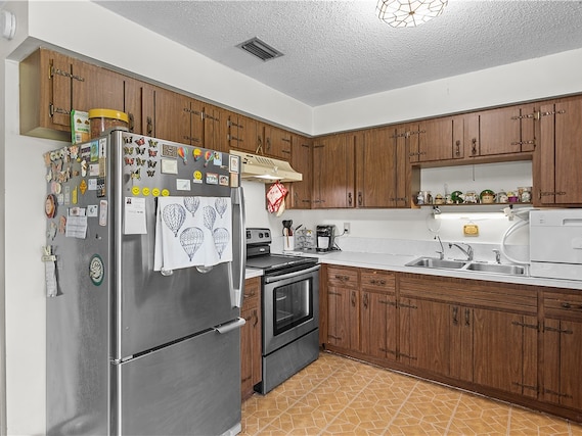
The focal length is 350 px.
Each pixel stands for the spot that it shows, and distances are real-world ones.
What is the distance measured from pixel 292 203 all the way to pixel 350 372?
5.80ft

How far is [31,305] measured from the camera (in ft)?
6.59

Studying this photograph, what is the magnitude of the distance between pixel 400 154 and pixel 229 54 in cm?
179

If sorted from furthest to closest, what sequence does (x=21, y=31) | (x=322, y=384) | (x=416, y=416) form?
(x=322, y=384) > (x=416, y=416) > (x=21, y=31)

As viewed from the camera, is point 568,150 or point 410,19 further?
point 568,150

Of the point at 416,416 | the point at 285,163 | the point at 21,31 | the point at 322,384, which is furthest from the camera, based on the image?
the point at 285,163

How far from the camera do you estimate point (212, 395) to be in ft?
6.70

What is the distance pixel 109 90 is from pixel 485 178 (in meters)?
3.08

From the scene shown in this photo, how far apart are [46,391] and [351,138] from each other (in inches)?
127

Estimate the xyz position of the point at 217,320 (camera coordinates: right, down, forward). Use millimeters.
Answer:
(-442, 614, 2085)

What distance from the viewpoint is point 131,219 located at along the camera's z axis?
164cm

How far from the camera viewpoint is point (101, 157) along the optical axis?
1668 millimetres

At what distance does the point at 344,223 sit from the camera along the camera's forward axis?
4.02 metres

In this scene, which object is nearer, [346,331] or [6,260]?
[6,260]

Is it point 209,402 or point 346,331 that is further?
point 346,331

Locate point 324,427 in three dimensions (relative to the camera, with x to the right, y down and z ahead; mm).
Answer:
(220, 1366, 2254)

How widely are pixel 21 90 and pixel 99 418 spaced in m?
1.83

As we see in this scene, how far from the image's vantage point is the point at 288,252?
12.4ft

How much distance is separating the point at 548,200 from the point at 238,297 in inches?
95.7

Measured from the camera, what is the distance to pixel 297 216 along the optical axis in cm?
418

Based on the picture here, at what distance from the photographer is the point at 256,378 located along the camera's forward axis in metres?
2.63

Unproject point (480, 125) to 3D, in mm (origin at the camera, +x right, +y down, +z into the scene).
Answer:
(1600, -787, 2911)

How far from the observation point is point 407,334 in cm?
295
